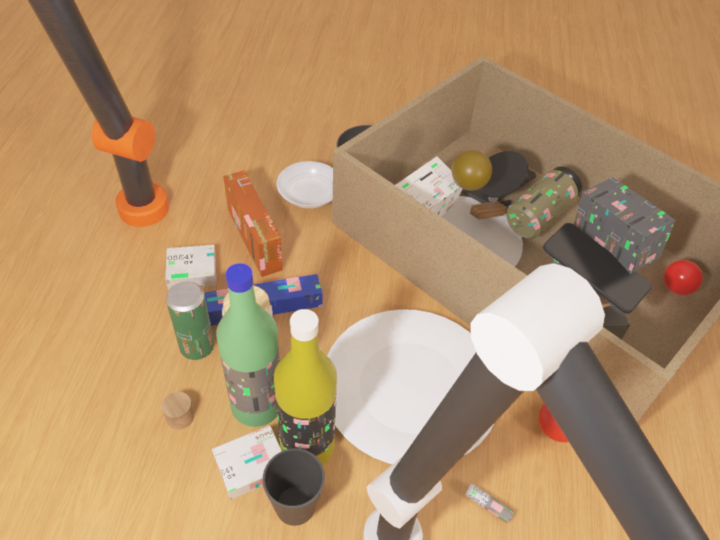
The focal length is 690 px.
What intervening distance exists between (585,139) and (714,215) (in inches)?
9.86

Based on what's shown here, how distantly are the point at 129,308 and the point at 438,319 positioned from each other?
497 millimetres

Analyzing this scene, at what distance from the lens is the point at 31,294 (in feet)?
3.67

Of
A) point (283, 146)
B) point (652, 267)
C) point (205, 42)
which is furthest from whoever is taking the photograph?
point (205, 42)

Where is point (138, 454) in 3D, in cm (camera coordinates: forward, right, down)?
(95.5, -30.6, 25.5)

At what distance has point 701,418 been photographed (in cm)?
103.3

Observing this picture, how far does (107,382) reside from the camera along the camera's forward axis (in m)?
1.02

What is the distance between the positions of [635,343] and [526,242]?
0.26 m

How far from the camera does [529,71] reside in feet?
5.20

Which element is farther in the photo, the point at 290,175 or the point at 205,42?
the point at 205,42

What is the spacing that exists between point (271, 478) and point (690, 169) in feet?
2.70

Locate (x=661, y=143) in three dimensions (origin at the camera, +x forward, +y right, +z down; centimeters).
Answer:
(144.2, 62.7, -26.3)

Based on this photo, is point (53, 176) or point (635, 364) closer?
point (635, 364)

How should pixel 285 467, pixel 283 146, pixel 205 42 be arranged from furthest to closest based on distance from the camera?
1. pixel 205 42
2. pixel 283 146
3. pixel 285 467

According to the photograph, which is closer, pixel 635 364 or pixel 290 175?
pixel 635 364

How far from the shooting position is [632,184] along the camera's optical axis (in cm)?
122.2

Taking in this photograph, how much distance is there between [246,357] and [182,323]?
17.2cm

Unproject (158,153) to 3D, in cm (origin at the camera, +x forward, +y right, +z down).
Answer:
(134.9, -39.2, -22.7)

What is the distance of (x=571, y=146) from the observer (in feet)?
4.16

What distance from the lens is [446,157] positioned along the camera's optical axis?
4.521 ft

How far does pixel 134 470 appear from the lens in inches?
37.06

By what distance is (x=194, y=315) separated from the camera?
0.97 meters

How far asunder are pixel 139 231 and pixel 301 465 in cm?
55.1
